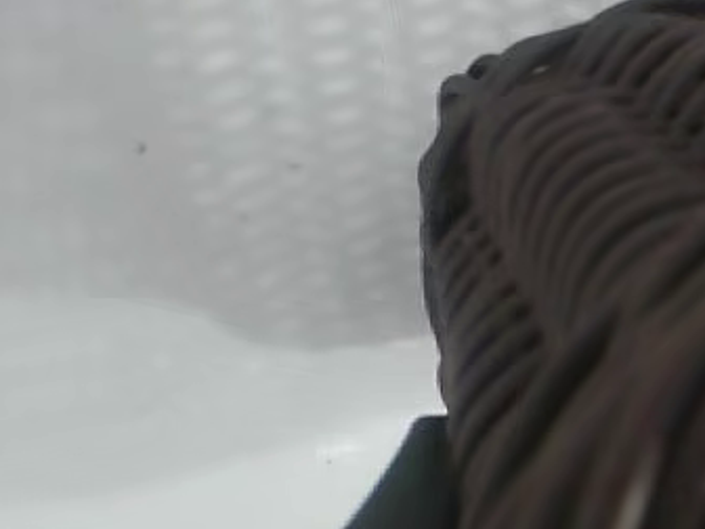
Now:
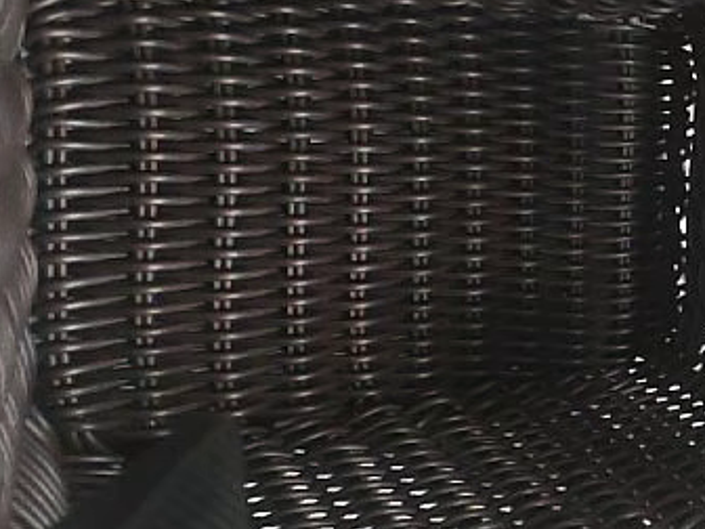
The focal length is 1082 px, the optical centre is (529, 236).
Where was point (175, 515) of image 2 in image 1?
on the gripper
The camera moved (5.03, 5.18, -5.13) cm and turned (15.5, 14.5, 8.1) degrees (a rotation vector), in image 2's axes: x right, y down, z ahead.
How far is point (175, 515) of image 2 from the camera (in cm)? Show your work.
In image 1: it moves with the camera, so can't triangulate
Depth by eye ≈ 9.5 cm
